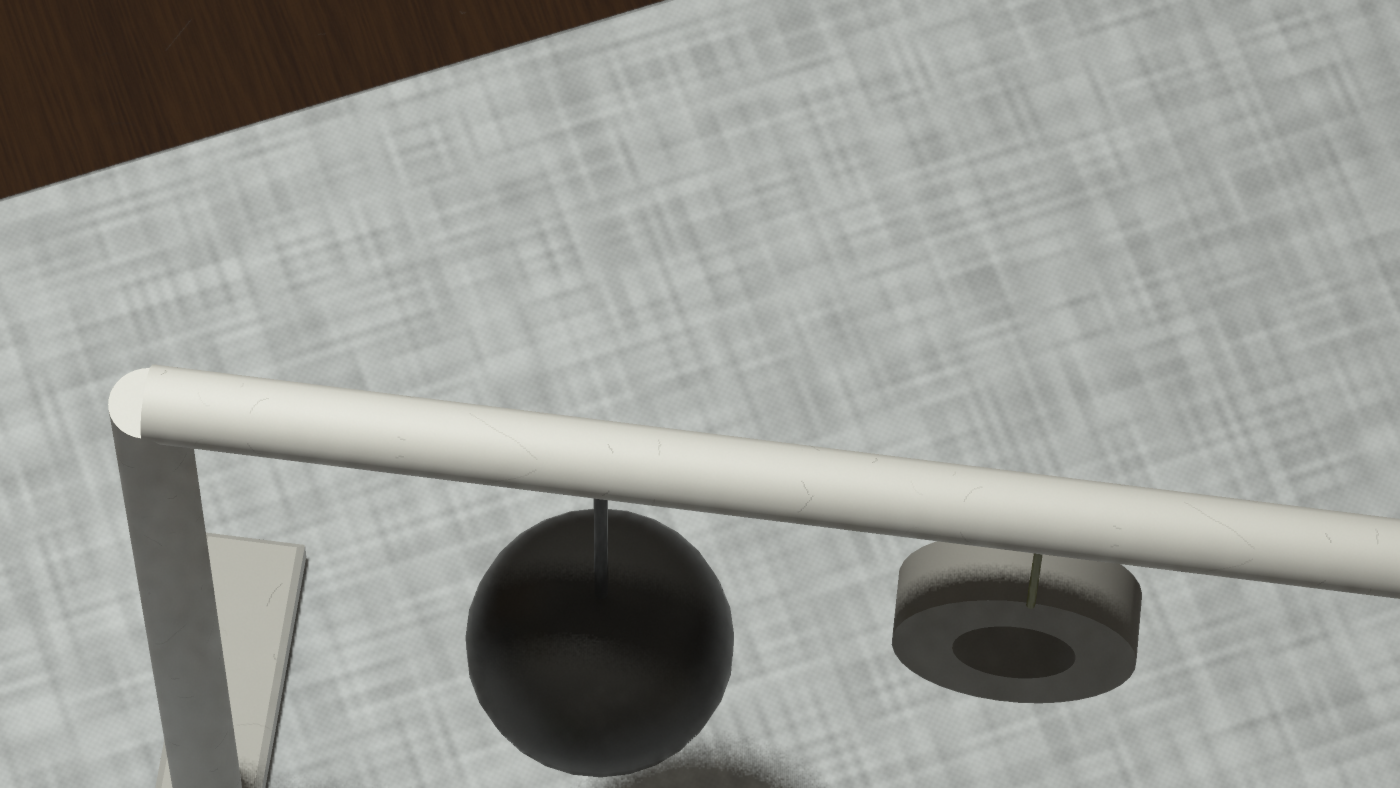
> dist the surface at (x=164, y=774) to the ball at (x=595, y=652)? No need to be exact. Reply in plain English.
~0.2 m
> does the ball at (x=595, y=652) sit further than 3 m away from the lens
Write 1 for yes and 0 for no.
0
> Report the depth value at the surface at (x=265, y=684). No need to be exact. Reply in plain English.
The depth is 1.7 m.
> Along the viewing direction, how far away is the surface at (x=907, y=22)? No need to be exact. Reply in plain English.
It's about 1.9 m away.
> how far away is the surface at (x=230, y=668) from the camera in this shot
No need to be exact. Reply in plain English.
The camera is 1.7 m from the surface at (x=230, y=668).
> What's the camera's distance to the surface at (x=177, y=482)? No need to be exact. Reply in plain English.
Close to 1.5 m.
